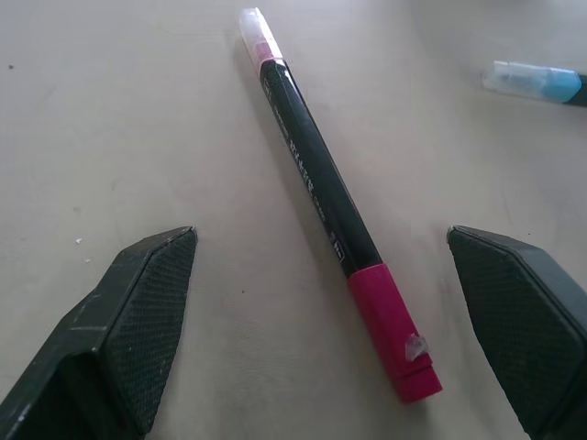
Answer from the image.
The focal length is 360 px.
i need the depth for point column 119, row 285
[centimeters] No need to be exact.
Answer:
7 cm
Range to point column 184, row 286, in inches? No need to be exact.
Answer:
4 in
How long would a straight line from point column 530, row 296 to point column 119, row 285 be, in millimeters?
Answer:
76 mm
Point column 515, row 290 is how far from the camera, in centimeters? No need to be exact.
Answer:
7 cm
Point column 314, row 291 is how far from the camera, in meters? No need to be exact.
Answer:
0.10 m
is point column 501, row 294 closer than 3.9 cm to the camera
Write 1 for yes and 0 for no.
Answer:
0
